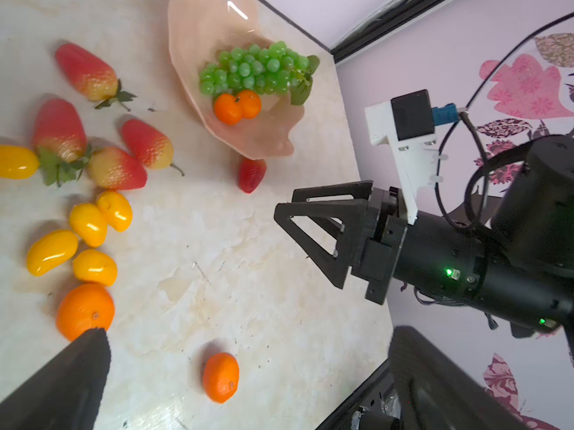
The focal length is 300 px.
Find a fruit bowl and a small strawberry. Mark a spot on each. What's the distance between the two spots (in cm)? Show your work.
Fruit bowl: at (213, 24), depth ~ 44.2 cm
Small strawberry: at (115, 171), depth ~ 27.8 cm
Gap in the image plane ~ 22.0 cm
Depth gap = 44.2 - 27.8 = 16.4 cm
Straight-line distance = sqrt(gap in the image plane**2 + depth gap**2) = sqrt(22.0**2 + 16.4**2) = 27.4 cm
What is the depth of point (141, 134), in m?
0.313
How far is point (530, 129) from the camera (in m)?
0.606
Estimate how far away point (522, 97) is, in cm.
61.9
